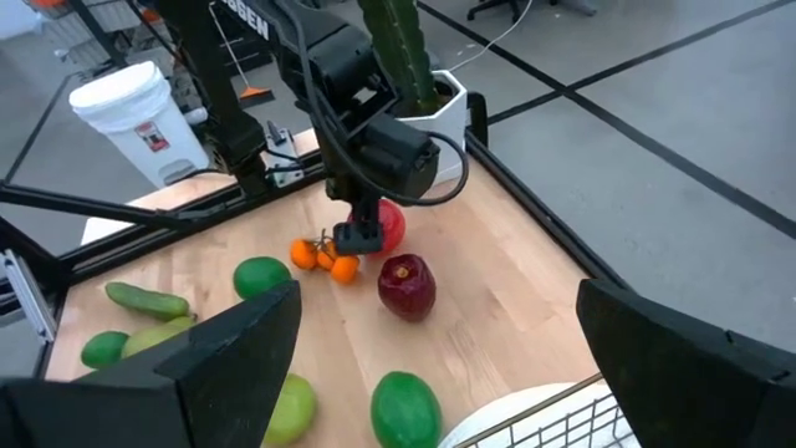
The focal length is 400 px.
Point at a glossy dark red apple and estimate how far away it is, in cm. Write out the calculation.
Position in the image: (407, 285)
Endpoints: (407, 254), (407, 320)
Size in pixels = 320 - 254 = 66 px
Actual size ≈ 7.7 cm
Distance = focal length · actual size / size in pixels = 400 · 7.7 / 66 = 46.7 cm
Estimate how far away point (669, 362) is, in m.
0.075
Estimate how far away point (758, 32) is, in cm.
222.9
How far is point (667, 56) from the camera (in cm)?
225.2
